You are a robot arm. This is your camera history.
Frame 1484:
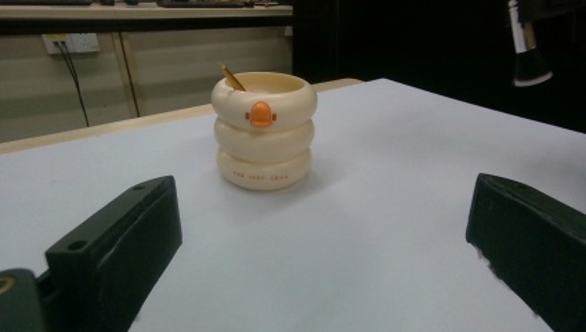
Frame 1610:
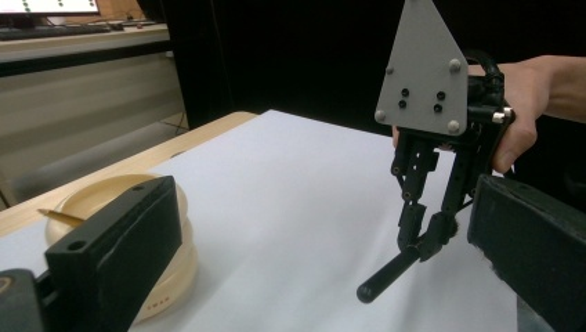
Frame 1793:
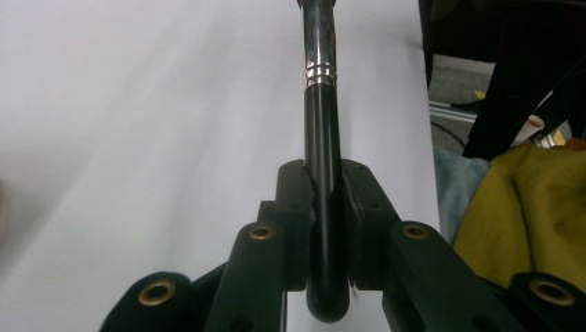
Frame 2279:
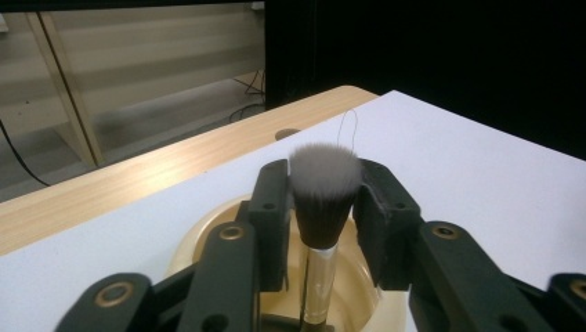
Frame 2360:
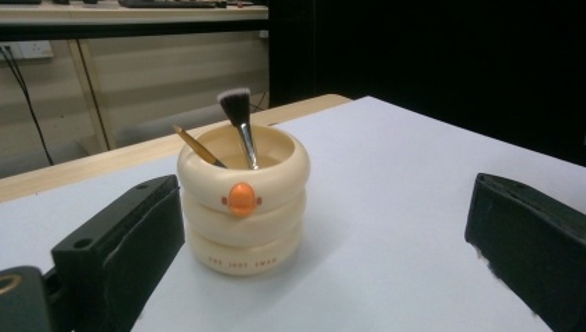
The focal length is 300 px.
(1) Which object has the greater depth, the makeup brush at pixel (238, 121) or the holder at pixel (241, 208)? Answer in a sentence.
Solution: The makeup brush lies farther out.
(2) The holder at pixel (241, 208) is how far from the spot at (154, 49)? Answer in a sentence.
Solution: They're about 138.9 cm apart.
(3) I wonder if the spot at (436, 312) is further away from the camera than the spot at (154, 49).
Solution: no
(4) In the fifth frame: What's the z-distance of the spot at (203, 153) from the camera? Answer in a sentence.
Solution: That's 20.2 cm.
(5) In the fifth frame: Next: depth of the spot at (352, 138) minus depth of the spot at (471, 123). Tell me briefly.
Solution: Something like -52.6 cm.
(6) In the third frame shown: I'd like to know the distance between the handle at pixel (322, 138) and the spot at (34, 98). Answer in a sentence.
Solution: It's about 26.5 cm.
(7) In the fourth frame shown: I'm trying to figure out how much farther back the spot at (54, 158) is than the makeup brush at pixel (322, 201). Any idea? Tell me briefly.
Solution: 122.8 cm.
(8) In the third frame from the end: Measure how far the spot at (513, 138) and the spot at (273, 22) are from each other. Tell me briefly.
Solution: Estimated: 40.6 cm.
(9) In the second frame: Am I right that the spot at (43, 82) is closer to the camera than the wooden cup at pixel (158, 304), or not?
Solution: no
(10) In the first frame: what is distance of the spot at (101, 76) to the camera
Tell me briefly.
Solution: 124.7 cm.
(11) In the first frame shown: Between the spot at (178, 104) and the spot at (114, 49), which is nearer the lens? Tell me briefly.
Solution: Looks like the spot at (114, 49).
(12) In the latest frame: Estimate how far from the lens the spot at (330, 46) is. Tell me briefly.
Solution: Approximately 139.8 cm.
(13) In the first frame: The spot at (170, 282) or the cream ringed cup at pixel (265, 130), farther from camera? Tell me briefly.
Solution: Probably the cream ringed cup at pixel (265, 130).
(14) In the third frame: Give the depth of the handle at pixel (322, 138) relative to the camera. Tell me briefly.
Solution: Approximately 8.8 cm.
